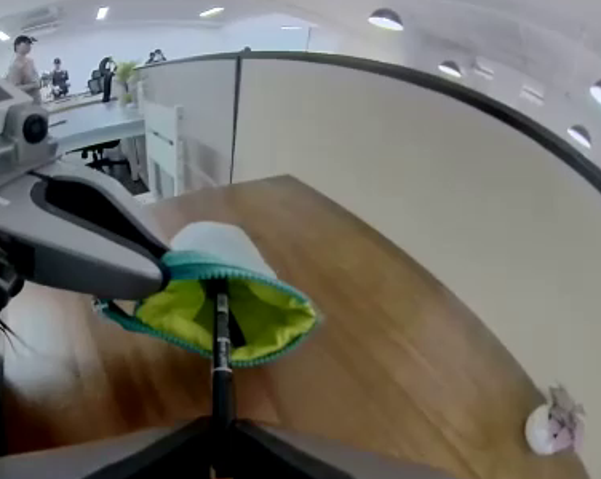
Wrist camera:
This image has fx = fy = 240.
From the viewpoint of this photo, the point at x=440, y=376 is 25.3 centimeters away.
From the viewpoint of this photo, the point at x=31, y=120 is 7.7 centimeters away.
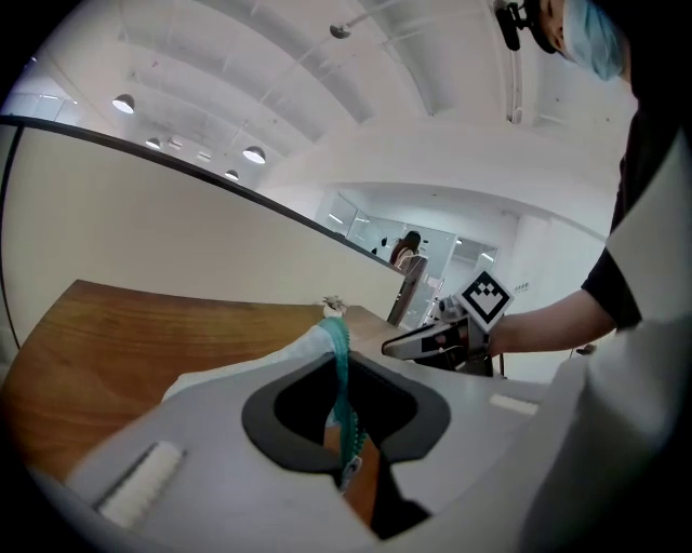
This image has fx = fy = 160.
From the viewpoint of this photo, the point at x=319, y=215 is 358.0 centimeters away.
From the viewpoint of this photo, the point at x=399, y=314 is 172.8 centimeters away.
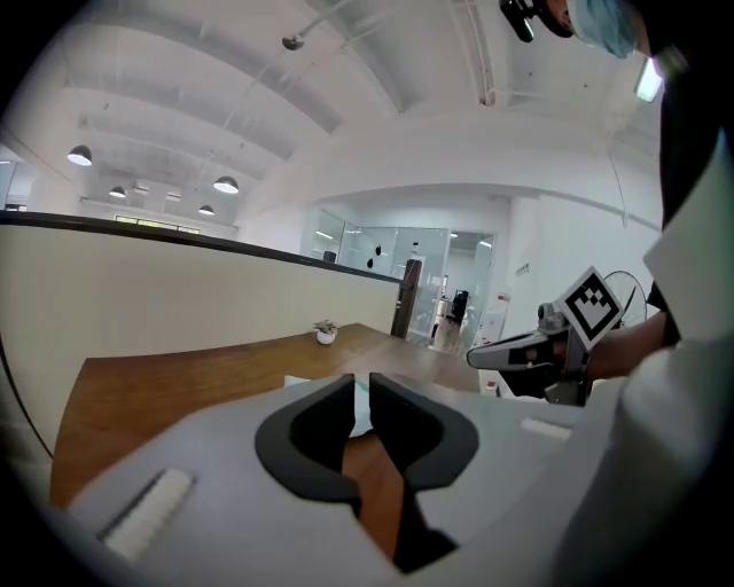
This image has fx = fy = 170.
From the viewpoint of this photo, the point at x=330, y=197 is 275.7 centimeters away.
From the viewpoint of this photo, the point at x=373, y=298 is 101.7 centimeters away.
